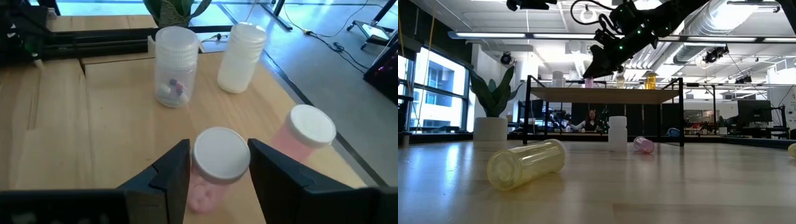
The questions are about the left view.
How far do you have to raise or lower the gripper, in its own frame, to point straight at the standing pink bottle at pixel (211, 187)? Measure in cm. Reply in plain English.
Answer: I'd say 0.9 centimetres down.
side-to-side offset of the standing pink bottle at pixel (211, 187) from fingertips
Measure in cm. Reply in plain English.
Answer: It's 0.6 centimetres left.
